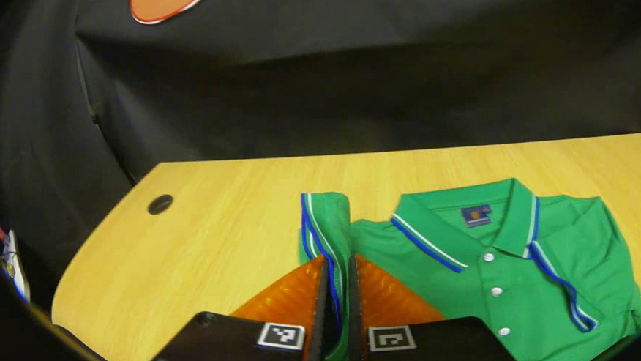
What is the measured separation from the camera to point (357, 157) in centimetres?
33.4

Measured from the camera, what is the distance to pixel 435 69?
22.7 cm

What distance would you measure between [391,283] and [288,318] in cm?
5.2

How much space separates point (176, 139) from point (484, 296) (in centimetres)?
49.6

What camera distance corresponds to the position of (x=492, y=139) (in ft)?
0.930

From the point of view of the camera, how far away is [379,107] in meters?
0.276

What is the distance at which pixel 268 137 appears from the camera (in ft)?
1.093

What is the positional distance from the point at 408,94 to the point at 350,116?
82 mm

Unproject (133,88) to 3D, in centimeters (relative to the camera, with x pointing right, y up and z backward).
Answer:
(-35.1, 17.7, -29.8)

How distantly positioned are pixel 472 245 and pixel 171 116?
1.536ft

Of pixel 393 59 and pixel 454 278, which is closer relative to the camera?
pixel 454 278

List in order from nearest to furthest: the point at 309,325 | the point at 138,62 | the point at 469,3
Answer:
the point at 309,325 < the point at 469,3 < the point at 138,62

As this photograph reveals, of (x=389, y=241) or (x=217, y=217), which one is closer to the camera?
(x=389, y=241)

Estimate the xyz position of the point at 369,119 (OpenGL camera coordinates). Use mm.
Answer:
(64, 89, -291)

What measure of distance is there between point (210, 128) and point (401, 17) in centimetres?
32.4

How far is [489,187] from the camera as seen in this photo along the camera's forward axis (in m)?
0.238

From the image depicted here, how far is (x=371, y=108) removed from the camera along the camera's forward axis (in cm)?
27.9

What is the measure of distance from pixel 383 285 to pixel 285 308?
4.6 cm

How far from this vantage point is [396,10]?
0.182 meters

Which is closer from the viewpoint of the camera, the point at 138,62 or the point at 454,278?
the point at 454,278

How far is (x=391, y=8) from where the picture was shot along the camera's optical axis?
0.596 feet

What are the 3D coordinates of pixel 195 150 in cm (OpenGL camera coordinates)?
(-22.2, 5.4, -36.9)

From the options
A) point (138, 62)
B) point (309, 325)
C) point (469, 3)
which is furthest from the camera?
point (138, 62)
